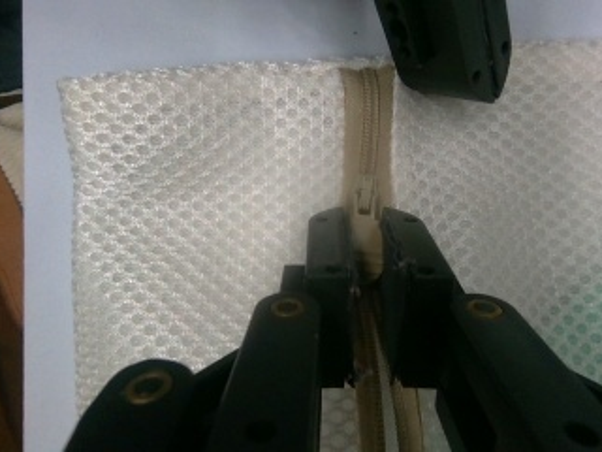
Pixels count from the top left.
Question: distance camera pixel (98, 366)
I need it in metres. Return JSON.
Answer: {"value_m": 0.116}

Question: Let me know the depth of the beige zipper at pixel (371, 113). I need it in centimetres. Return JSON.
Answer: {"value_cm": 11.2}

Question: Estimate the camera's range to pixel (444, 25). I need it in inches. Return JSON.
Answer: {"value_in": 3.4}

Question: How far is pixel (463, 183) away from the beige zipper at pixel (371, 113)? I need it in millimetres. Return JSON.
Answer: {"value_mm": 32}

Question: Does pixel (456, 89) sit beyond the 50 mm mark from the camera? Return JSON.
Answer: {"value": true}

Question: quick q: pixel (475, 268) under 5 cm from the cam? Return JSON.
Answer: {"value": false}

